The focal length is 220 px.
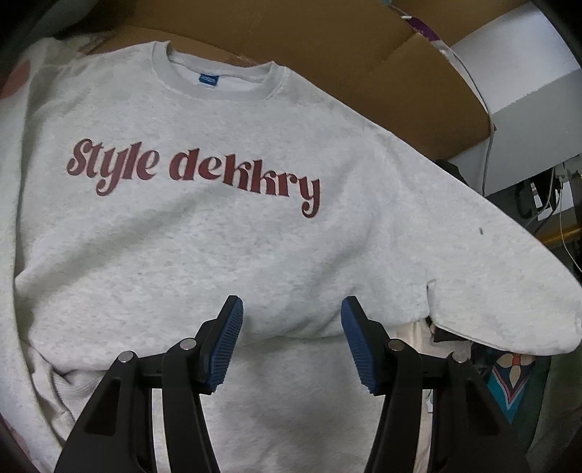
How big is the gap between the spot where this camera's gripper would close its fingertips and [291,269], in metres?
0.070

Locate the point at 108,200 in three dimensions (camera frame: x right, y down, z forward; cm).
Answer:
(-16.5, -4.1, 15.0)

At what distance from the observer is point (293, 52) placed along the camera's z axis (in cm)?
28.4

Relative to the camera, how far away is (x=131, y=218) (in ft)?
0.519

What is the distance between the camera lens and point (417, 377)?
5.6 cm

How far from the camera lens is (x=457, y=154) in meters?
0.363

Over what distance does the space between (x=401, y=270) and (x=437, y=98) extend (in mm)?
324

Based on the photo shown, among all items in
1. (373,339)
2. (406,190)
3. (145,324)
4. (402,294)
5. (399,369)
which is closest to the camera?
(399,369)

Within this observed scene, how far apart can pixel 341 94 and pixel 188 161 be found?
0.316 m

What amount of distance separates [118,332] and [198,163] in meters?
0.169

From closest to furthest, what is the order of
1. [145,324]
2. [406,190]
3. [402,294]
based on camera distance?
[145,324], [402,294], [406,190]

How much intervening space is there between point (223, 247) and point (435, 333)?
1.134ft

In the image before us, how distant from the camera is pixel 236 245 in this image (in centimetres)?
19.1

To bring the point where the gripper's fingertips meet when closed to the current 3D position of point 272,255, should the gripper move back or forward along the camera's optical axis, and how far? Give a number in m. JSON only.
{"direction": "forward", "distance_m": 0.068}

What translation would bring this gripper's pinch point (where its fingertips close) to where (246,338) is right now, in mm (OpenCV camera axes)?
(-37, 40, 39)

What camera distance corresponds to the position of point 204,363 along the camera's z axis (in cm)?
6.8

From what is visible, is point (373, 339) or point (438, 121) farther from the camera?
point (438, 121)

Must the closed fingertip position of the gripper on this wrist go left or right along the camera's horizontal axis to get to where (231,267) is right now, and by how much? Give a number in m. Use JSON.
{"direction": "left", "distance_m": 0.050}

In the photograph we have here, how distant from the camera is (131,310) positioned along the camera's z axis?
0.474 feet

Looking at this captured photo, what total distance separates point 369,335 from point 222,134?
23.4cm

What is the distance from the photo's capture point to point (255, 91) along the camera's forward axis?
0.853ft

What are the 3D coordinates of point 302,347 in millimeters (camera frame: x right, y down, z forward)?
(10, 99, 202)

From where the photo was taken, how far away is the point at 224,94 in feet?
0.766

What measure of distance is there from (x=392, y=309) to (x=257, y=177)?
206 millimetres

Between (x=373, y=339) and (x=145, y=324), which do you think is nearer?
(x=373, y=339)

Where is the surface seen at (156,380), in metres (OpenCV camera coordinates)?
(-0.051, 0.051, 0.062)

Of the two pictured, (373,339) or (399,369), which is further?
(373,339)
